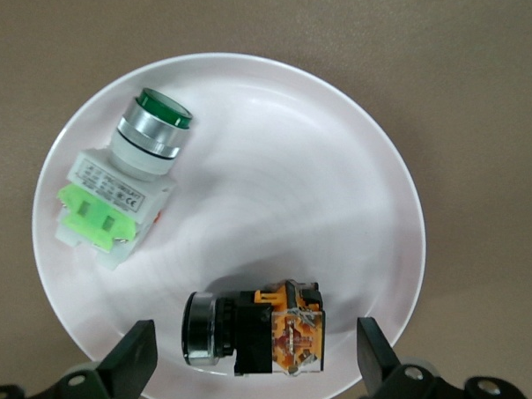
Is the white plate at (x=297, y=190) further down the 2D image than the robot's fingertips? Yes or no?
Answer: No.
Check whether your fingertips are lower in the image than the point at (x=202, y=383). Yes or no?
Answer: No.
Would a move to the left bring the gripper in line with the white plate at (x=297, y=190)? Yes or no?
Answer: No.
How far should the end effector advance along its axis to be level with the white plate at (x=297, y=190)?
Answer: 1.1 cm from the fingertips.
